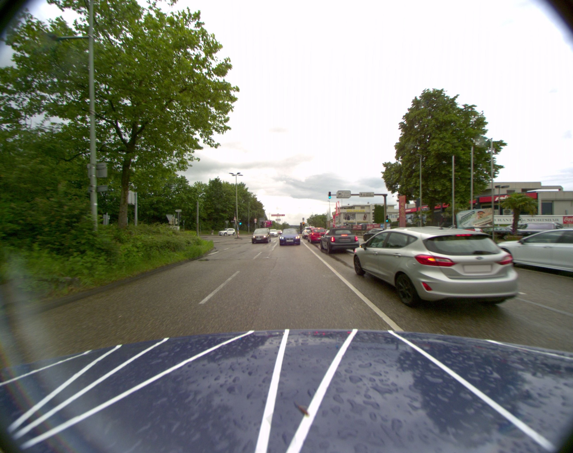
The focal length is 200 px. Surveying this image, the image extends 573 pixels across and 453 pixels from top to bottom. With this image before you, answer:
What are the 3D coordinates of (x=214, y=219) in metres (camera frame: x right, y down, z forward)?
(-20.27, -2.52, 55.56)

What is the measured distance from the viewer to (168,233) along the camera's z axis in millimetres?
12871

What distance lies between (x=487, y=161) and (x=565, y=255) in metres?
22.5

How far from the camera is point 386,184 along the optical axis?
28503 millimetres

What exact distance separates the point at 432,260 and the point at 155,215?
52415mm

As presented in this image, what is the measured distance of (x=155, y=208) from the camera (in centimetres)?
4552

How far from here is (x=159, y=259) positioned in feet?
28.4

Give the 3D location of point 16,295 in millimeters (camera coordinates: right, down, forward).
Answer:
(-5556, 1359, 4121)

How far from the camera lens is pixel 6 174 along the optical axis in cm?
603

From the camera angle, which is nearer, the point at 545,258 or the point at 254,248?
the point at 545,258

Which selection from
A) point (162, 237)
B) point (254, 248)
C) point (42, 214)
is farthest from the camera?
point (254, 248)

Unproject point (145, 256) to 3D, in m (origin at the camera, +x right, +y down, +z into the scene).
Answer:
(-5.79, 1.14, 8.18)

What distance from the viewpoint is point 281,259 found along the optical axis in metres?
10.7

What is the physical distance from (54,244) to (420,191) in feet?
95.6

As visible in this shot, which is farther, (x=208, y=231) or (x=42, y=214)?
(x=208, y=231)

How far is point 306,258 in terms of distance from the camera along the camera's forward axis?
1060cm

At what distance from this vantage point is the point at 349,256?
10.9 m

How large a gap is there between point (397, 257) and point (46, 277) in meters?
8.00

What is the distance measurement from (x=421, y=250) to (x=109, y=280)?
809 cm

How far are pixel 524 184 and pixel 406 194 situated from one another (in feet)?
98.9

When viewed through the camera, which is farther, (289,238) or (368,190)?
(368,190)

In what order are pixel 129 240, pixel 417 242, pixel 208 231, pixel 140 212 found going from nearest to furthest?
pixel 417 242, pixel 129 240, pixel 140 212, pixel 208 231

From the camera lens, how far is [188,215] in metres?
45.7
